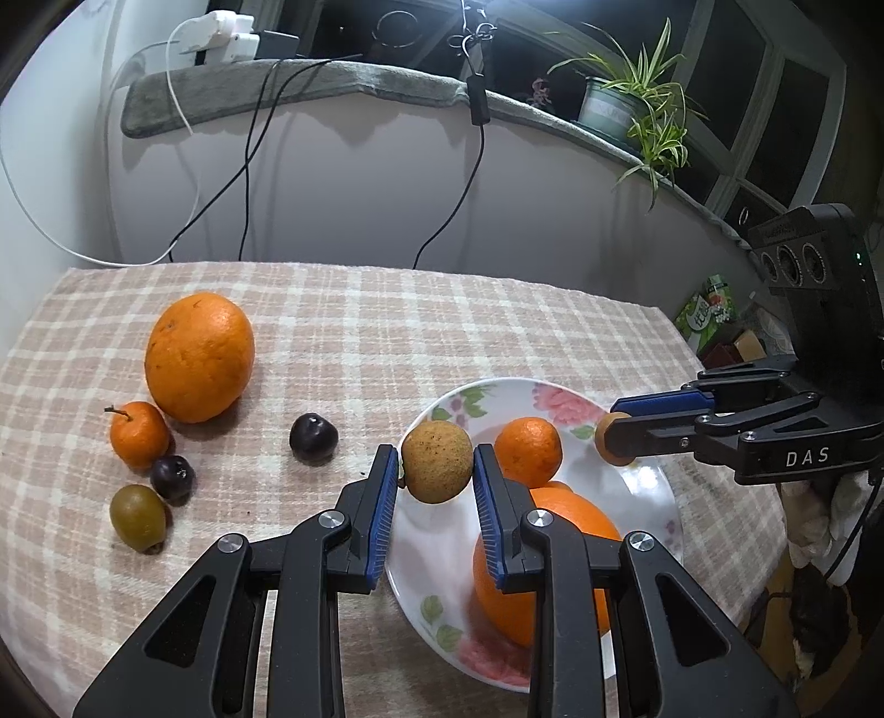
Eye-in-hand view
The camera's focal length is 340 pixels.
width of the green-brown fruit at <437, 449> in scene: 2.4 cm
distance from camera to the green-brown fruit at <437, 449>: 11.1 cm
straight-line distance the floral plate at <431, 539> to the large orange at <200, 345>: 14.3 cm
